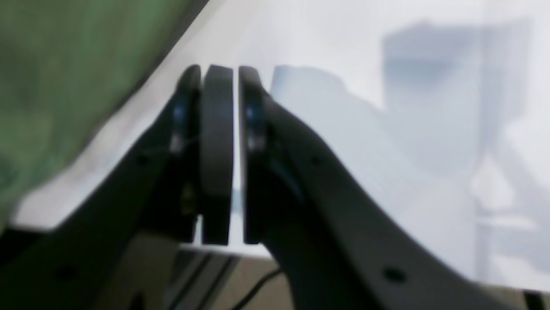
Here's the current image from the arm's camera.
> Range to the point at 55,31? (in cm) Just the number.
21
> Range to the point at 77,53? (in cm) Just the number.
21
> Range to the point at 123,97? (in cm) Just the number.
22
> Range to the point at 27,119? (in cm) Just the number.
24
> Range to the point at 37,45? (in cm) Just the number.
22
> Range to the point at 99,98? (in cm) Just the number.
22
